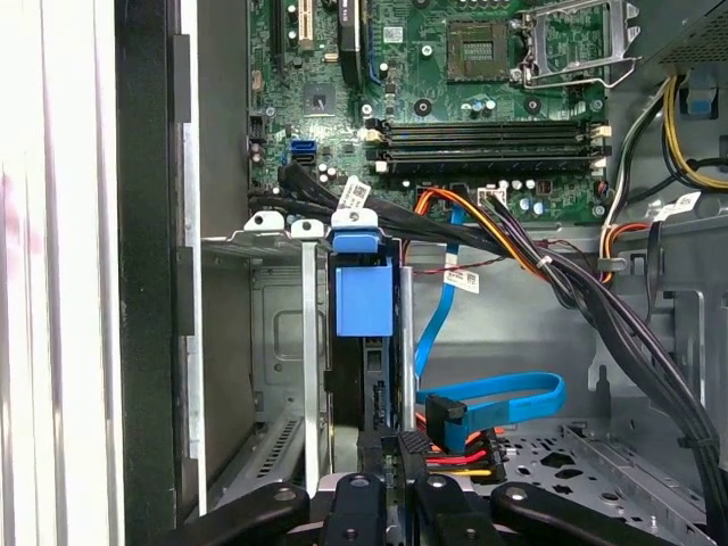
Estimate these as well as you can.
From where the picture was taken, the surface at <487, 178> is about 0.31 m away.
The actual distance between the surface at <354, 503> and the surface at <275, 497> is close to 0.02 m.
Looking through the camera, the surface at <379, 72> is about 0.31 m away.
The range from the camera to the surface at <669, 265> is 0.25 m.
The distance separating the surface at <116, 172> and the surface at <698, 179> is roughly 0.32 m.
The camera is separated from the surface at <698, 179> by 0.27 m.
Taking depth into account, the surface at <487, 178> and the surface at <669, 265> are 0.12 m apart.
